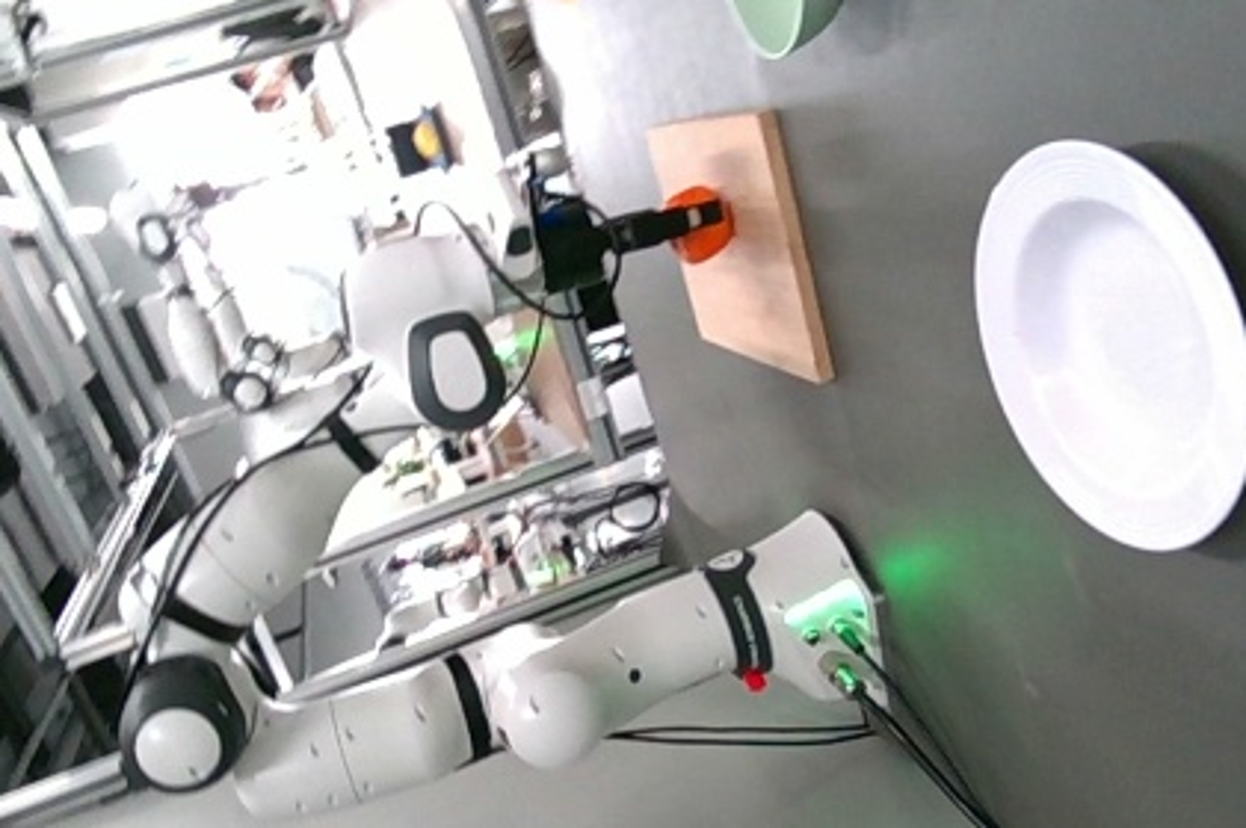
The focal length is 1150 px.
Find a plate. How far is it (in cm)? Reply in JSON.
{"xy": [1117, 353], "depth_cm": 62.1}
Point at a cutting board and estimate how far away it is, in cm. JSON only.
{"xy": [756, 303], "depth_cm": 110.4}
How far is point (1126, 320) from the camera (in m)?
0.606
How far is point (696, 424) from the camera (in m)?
1.535
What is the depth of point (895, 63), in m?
0.738
